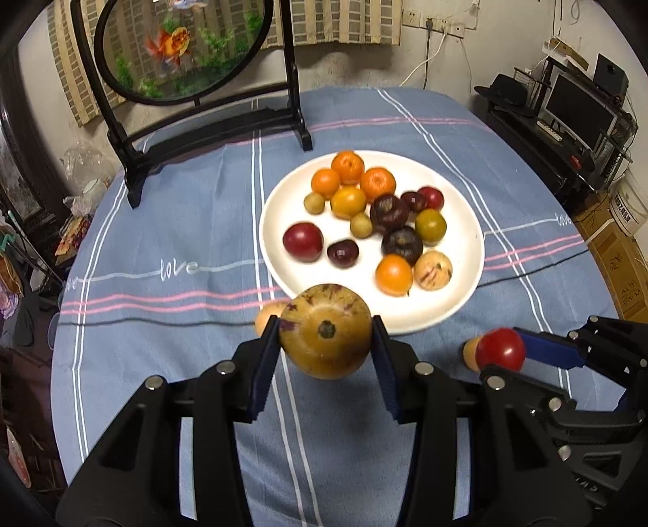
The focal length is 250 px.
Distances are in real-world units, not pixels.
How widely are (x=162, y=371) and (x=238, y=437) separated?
0.348ft

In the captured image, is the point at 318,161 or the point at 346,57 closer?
the point at 318,161

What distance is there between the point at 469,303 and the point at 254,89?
1.469 feet

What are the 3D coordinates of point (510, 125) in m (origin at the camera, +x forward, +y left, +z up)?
(0.768, -0.846, 0.597)

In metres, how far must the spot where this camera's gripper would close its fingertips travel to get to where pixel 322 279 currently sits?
0.123

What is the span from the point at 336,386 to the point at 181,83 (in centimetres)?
47.7

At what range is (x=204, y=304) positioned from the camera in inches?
9.58

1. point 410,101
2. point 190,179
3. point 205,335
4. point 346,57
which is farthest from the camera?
point 346,57

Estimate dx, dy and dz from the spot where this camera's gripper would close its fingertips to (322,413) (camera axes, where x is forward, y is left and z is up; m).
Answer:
(0.058, 0.001, -0.103)

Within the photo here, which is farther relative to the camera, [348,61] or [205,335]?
[348,61]

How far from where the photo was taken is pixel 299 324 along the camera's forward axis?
0.105m

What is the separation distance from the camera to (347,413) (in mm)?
188

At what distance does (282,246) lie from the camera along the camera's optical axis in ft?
0.872

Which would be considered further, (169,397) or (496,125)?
(496,125)

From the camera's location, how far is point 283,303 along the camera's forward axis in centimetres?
22.2

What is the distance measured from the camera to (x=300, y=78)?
2.817ft

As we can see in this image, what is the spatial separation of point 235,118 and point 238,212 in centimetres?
20.4

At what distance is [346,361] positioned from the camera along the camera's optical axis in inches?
3.98

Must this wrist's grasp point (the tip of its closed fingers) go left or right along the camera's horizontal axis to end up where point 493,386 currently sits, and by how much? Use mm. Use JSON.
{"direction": "right", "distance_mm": 57}

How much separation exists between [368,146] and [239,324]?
0.334 m

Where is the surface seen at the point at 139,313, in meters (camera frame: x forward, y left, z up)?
(0.235, 0.222, -0.068)

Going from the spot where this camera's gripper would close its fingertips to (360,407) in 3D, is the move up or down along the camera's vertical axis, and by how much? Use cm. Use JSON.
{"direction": "down", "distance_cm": 9.8}

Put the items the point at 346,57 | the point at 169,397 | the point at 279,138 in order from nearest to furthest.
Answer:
the point at 169,397 → the point at 279,138 → the point at 346,57

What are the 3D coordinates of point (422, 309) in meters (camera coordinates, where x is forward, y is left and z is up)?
(0.225, -0.096, -0.051)

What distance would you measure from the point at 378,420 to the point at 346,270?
154 millimetres

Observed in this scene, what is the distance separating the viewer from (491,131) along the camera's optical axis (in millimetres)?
435

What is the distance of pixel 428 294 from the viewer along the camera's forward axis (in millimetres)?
238
